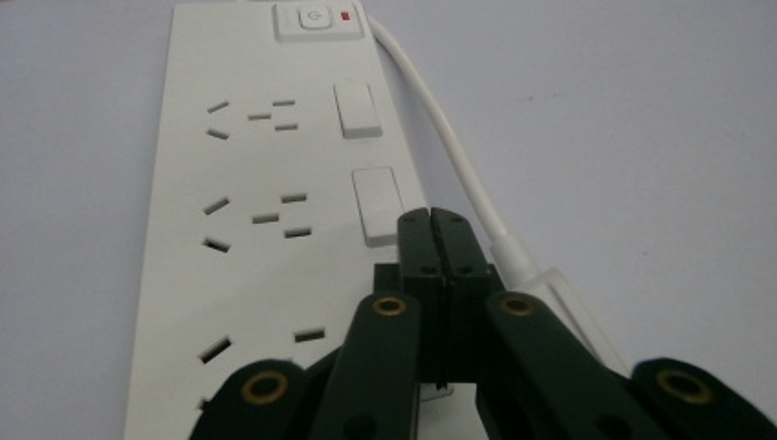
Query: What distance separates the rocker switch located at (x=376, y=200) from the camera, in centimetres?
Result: Approximately 12.7 centimetres.
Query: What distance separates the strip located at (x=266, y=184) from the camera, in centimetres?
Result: Approximately 12.7 centimetres.
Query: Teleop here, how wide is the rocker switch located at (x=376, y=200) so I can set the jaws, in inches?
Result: 0.5 inches, roughly.
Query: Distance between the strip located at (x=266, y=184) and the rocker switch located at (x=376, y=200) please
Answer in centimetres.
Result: ~3.6 centimetres
